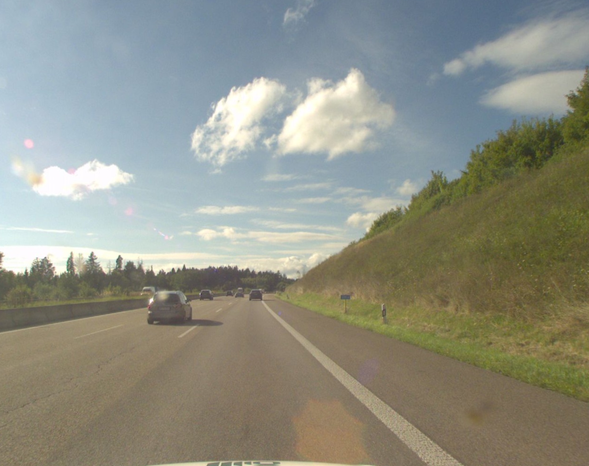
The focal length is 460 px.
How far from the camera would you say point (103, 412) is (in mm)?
5350

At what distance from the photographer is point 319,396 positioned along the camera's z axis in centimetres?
637

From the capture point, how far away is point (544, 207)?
2496 cm

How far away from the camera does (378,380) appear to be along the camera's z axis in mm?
7529

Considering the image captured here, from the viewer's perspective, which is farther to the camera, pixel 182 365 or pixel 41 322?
pixel 41 322

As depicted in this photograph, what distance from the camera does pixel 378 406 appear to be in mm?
5931

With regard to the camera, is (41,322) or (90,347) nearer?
(90,347)

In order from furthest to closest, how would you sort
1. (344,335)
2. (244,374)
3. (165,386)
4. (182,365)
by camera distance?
(344,335), (182,365), (244,374), (165,386)

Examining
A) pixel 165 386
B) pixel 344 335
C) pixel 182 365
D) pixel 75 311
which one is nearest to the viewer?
pixel 165 386

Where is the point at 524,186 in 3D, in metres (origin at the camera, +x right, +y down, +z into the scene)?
(14.70, -2.76, 32.68)

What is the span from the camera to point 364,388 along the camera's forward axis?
6909 mm

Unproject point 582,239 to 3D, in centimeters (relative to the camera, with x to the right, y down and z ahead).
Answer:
(977, 34, 1734)

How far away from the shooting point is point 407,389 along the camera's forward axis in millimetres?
6890

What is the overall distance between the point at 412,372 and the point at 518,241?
15.0m

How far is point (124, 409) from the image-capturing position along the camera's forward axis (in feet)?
18.1

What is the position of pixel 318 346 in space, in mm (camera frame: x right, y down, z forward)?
(580, 2983, 12030)

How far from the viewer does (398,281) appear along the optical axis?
1197 inches

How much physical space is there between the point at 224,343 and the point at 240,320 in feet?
31.2

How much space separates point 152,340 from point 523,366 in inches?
396

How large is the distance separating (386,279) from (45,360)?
2607 cm

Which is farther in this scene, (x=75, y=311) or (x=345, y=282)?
(x=345, y=282)

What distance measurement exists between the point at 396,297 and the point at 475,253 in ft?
15.7

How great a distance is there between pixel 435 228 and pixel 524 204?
13.8 m
